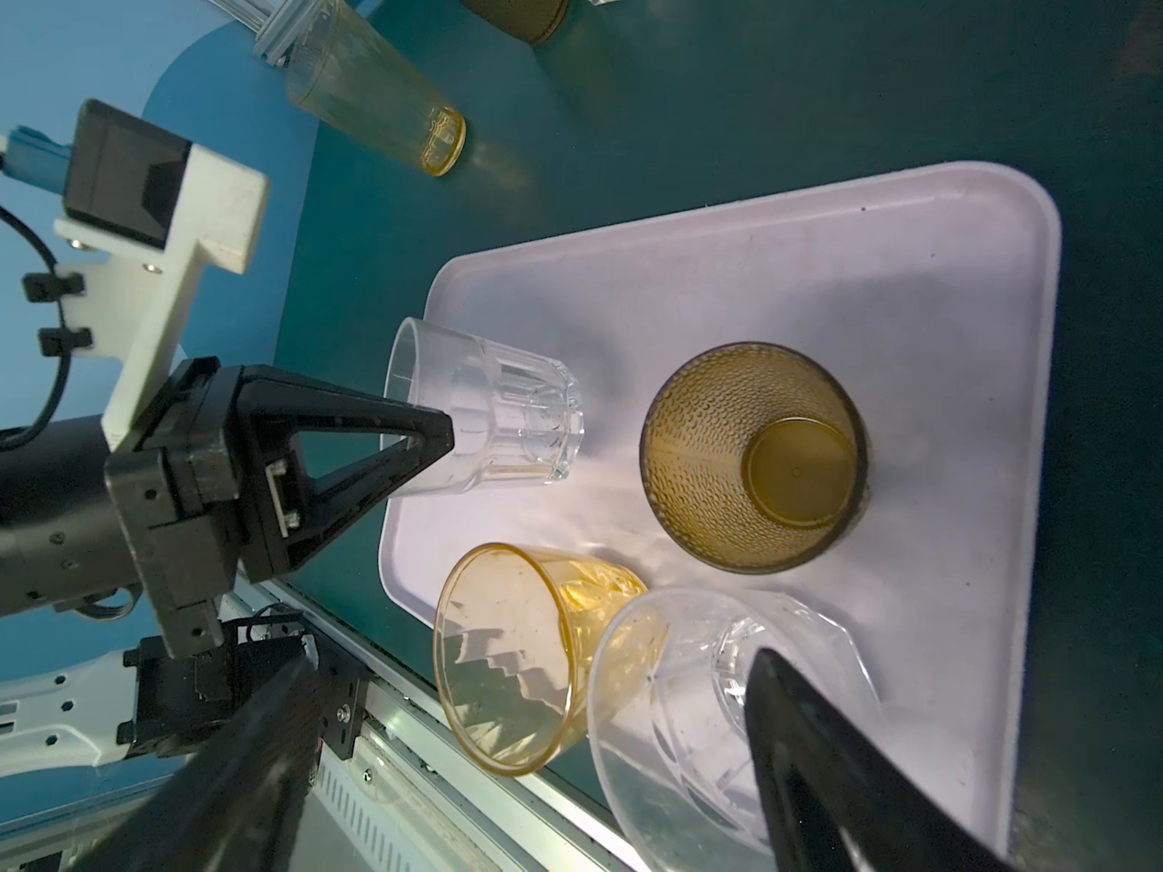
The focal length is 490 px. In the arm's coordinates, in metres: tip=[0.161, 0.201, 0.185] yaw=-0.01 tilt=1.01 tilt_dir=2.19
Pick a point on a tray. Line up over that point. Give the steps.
Tray: at (892, 274)
Going straight down, the gripper lands at: (775, 612)
Error right in the picture: about 0.063 m
Error up in the picture: about 0.132 m
Picture right, in the arm's axes = (cos(yaw), sin(yaw)) = (cos(-0.01), sin(-0.01)) = (1.000, -0.010)
Picture up, in the arm's axes = (-sin(yaw), cos(yaw)) = (0.010, 1.000)
Move = error right * picture right + error up * picture up = 0.063 * (1.000, -0.010) + 0.132 * (0.010, 1.000) = (0.064, 0.131) m
Target = tip + move = (0.161, 0.201) + (0.064, 0.131) = (0.225, 0.332) m
Distance to move = sqrt(0.064^2 + 0.131^2) = 0.146 m
Lined up already (within 0.02 m)? 0.146 >= 0.02, so no
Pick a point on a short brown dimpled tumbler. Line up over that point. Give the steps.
Short brown dimpled tumbler: at (752, 449)
Going straight down, the gripper lands at: (775, 612)
Error right in the picture: about -0.003 m
Error up in the picture: about 0.067 m
Picture right, in the arm's axes = (cos(yaw), sin(yaw)) = (cos(-0.01), sin(-0.01)) = (1.000, -0.010)
Picture up, in the arm's axes = (-sin(yaw), cos(yaw)) = (0.010, 1.000)
Move = error right * picture right + error up * picture up = -0.003 * (1.000, -0.010) + 0.067 * (0.010, 1.000) = (-0.002, 0.067) m
Target = tip + move = (0.161, 0.201) + (-0.002, 0.067) = (0.159, 0.268) m
Distance to move = sqrt((-0.002)^2 + 0.067^2) = 0.067 m
Lined up already (within 0.02 m)? 0.067 >= 0.02, so no
